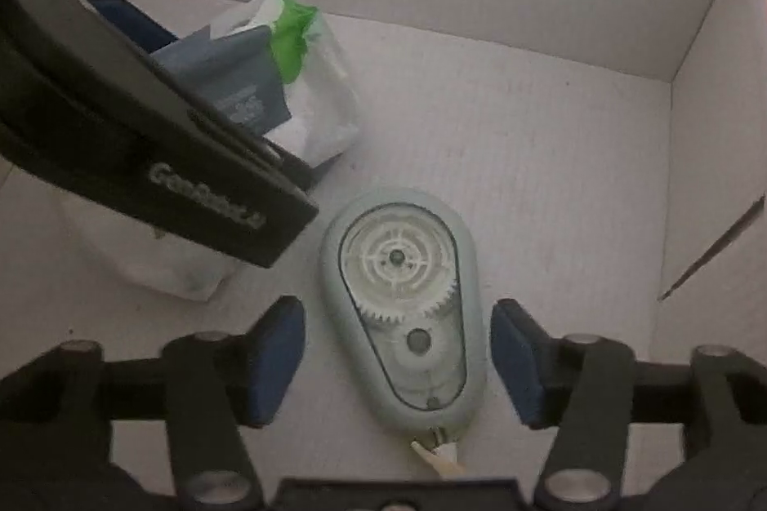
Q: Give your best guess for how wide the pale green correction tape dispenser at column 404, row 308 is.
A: about 1.8 inches
